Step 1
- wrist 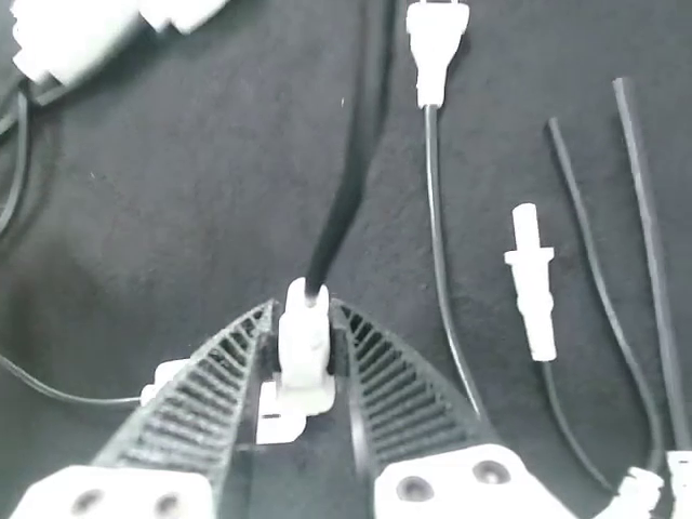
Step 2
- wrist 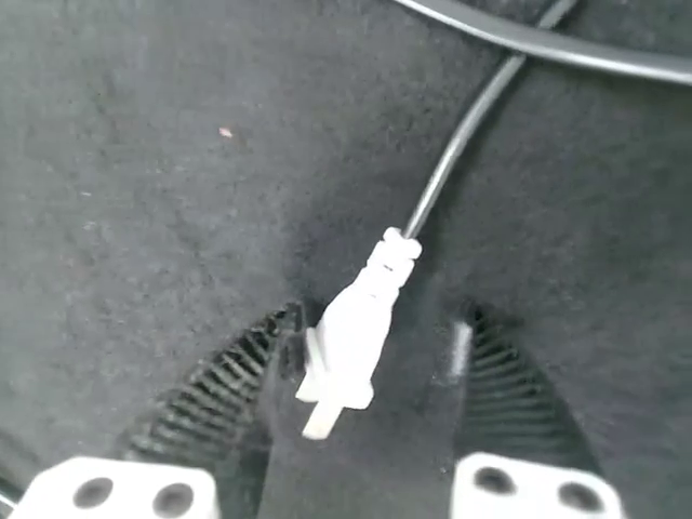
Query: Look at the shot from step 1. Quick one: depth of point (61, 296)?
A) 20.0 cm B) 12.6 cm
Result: A)
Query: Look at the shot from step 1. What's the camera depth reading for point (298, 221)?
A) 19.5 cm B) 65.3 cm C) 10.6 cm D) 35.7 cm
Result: A)
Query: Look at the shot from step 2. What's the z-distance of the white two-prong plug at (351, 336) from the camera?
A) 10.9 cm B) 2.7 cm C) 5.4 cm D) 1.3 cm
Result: A)
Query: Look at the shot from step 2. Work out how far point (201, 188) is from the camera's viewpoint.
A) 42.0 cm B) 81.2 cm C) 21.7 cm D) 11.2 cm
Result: D)
